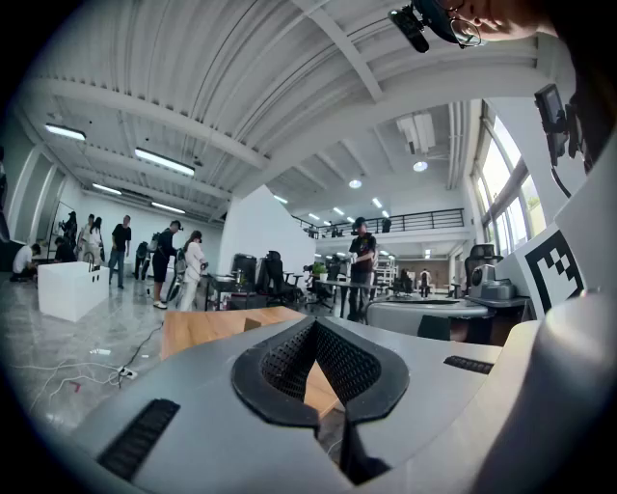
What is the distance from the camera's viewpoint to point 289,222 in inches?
204.94

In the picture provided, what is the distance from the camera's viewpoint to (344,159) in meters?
5.498

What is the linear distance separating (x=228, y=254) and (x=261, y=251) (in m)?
1.145

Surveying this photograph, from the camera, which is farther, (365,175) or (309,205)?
(309,205)

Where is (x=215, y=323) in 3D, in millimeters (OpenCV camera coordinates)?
(-572, 465, 710)

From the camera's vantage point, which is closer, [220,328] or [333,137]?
[220,328]

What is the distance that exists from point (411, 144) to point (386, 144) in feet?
3.808

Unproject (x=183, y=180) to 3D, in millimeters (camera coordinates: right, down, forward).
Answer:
(-2872, -1450, 2474)

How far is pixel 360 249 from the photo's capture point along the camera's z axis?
6.525 feet

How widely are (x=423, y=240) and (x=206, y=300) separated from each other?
6767 mm

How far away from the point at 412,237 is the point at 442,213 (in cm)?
169.3

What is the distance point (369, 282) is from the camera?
193.4 cm

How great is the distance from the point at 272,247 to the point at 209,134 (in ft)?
10.903

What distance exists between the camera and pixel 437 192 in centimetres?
463.2

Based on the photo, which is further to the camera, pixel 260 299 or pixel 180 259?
pixel 260 299

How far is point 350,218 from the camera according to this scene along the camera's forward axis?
8195 millimetres

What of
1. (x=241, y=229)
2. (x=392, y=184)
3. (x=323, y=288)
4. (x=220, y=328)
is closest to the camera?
(x=220, y=328)

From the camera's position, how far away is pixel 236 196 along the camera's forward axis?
121.21 inches

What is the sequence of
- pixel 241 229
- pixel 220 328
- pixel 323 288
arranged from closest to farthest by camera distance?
pixel 220 328 < pixel 323 288 < pixel 241 229

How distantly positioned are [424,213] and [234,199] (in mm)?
6644

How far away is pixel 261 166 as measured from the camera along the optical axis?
6.849 feet

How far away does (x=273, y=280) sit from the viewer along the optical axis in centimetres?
239.8

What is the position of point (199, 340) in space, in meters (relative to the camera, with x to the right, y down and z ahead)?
(-0.515, 0.433, 0.496)
